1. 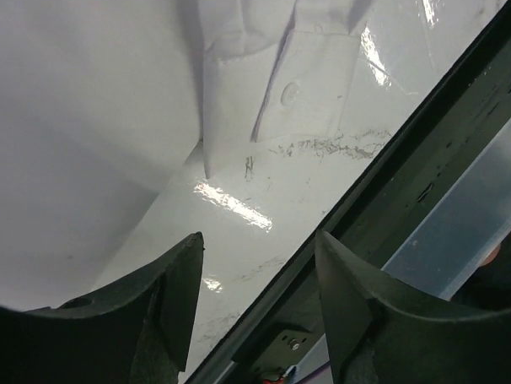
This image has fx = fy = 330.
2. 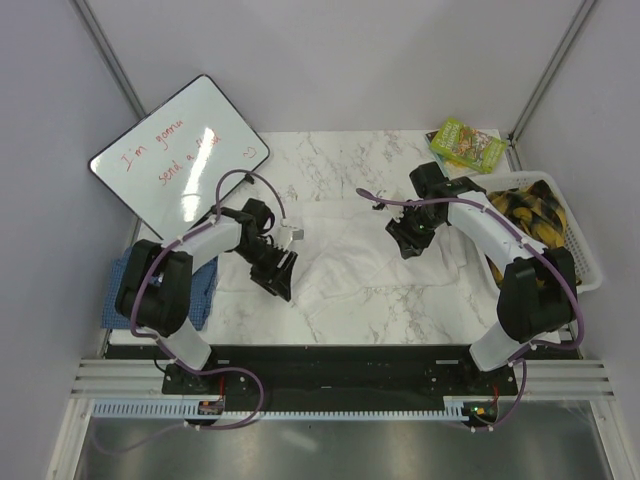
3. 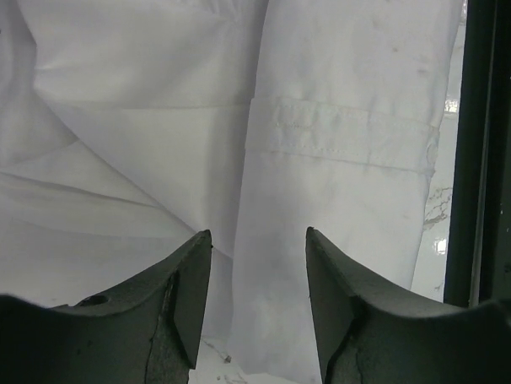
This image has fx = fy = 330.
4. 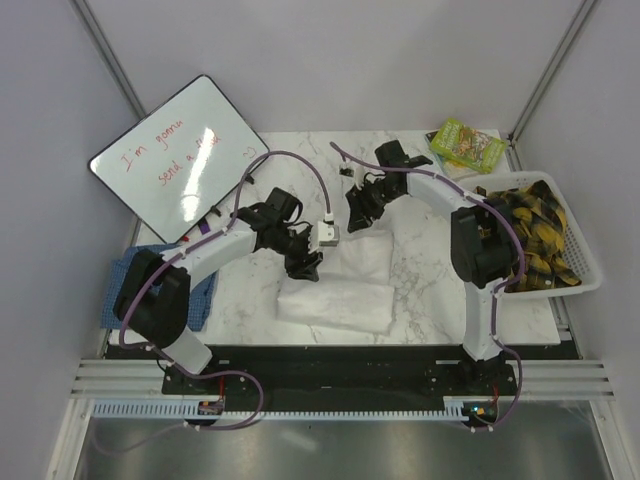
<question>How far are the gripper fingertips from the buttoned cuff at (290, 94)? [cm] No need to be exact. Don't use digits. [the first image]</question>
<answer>seven centimetres</answer>
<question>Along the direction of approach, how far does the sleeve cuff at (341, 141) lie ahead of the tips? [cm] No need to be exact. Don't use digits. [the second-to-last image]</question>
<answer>five centimetres</answer>
